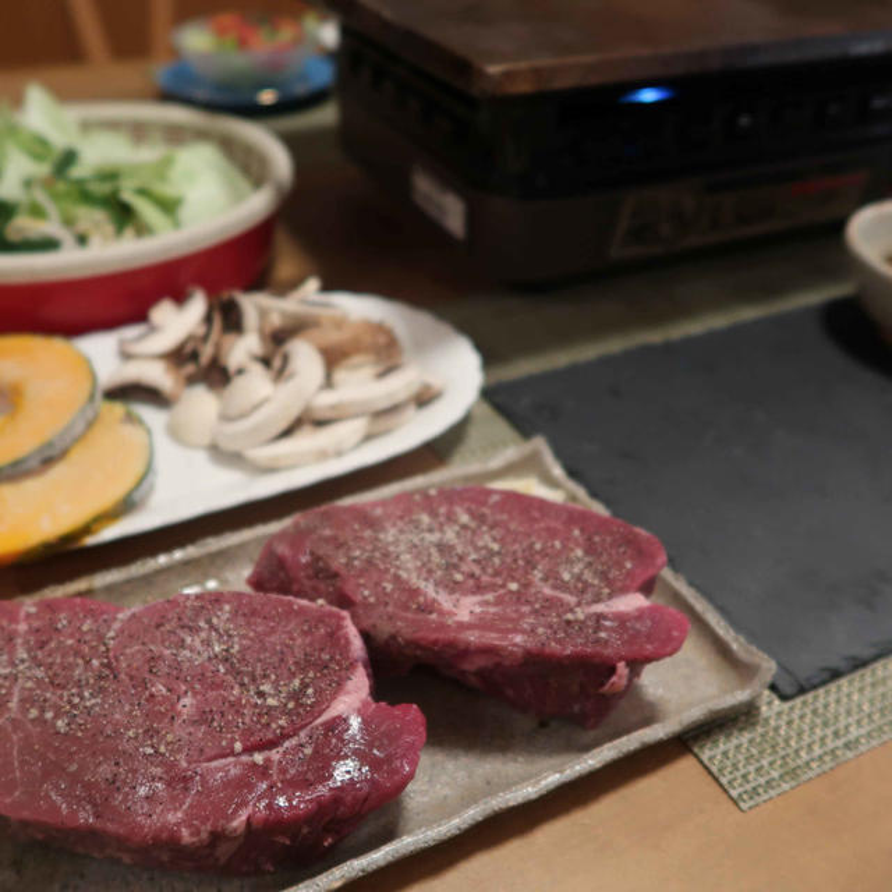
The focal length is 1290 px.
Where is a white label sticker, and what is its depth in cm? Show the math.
Location: (439, 202)
Opposite edges: (413, 167), (466, 237)
Apparent span = √((466 - 413)² + (237 - 167)²) = 88 px
True span ≈ 4.2 cm
Depth = focal length × true span / apparent span = 1290 × 4.2 / 88 = 61.6 cm
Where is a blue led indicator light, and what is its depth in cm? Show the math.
Location: (648, 95)
Opposite edges: (619, 99), (673, 92)
Apparent span = √((673 - 619)² + (99 - 92)²) = 54 px
True span ≈ 2.4 cm
Depth = focal length × true span / apparent span = 1290 × 2.4 / 54 = 57.3 cm
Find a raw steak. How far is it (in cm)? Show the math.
Location: (487, 591)
Opposite edges: (265, 545), (683, 637)
Apparent span = √((683 - 265)² + (637 - 545)²) = 428 px
True span ≈ 14.8 cm
Depth = focal length × true span / apparent span = 1290 × 14.8 / 428 = 44.6 cm
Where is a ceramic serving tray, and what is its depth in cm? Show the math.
Location: (250, 484)
Opposite edges: (82, 542), (478, 356)
Apparent span = √((478 - 82)² + (542 - 356)²) = 438 px
True span ≈ 18.2 cm
Depth = focal length × true span / apparent span = 1290 × 18.2 / 438 = 53.6 cm
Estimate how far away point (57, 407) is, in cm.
51.5
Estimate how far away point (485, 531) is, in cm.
46.7
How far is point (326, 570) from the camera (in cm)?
45.4
